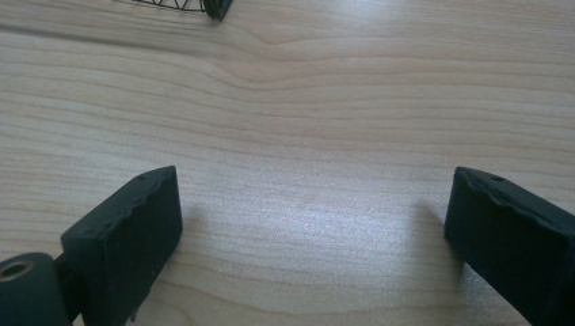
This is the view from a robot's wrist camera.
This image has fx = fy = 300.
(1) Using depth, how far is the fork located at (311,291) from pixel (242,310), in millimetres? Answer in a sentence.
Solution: I can't see the fork here.
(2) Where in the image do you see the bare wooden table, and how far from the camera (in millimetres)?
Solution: (305,102), 126 mm
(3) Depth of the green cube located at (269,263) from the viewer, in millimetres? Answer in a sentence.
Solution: This image doesn't seem to have a green cube in it.
